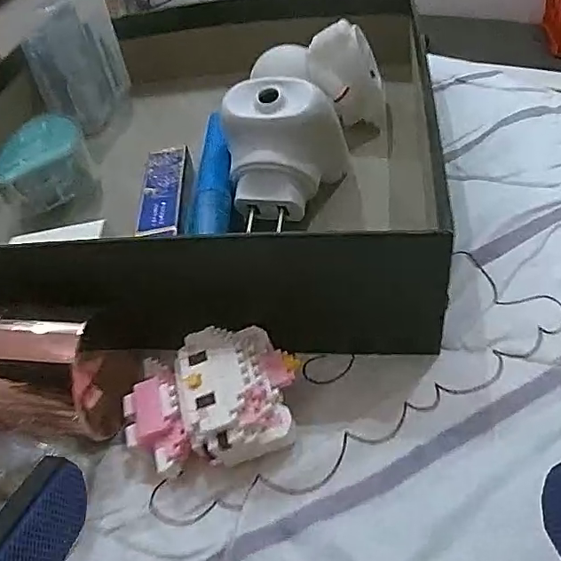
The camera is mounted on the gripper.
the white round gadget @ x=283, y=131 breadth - 49 mm
